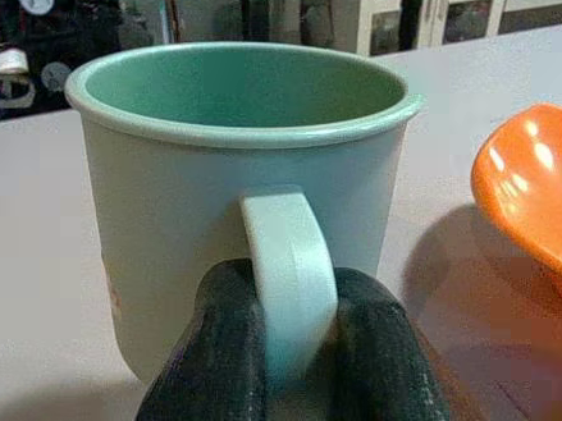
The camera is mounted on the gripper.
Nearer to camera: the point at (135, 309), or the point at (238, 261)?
the point at (238, 261)
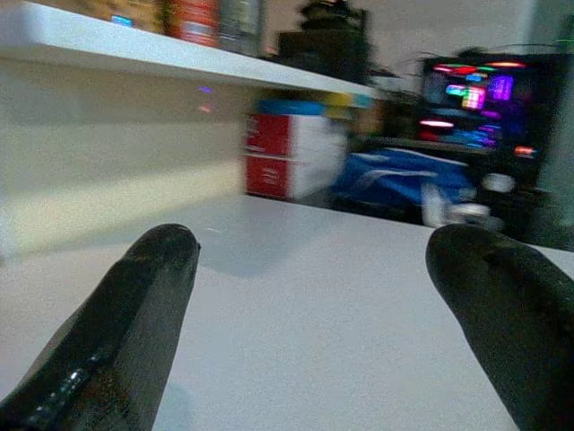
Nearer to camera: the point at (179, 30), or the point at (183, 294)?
the point at (183, 294)
